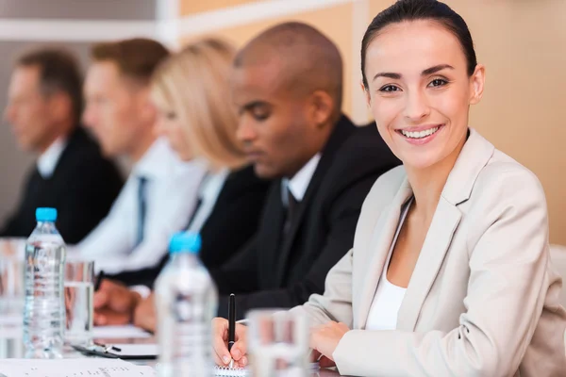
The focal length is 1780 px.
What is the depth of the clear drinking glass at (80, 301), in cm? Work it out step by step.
Edge pixels: (79, 259), (77, 344)
True size: about 12.3 cm
Size in the image = sqrt((79 - 77)^2 + (344 - 259)^2) = 85 px
Depth = focal length * true size / size in the image = 1780 * 12.3 / 85 = 257.6 cm
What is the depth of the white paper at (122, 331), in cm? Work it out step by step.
Edge pixels: (92, 334), (150, 333)
True size: about 8.8 cm
Size in the image = sqrt((150 - 92)^2 + (334 - 333)^2) = 58 px
Depth = focal length * true size / size in the image = 1780 * 8.8 / 58 = 270.1 cm
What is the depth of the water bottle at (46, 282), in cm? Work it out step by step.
Edge pixels: (44, 207), (43, 357)
True size: about 21.7 cm
Size in the image = sqrt((44 - 43)^2 + (357 - 207)^2) = 150 px
Depth = focal length * true size / size in the image = 1780 * 21.7 / 150 = 257.5 cm
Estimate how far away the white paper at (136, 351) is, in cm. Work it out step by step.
Edge pixels: (108, 351), (158, 350)
True size: about 6.8 cm
Size in the image = sqrt((158 - 108)^2 + (351 - 350)^2) = 50 px
Depth = focal length * true size / size in the image = 1780 * 6.8 / 50 = 242.1 cm
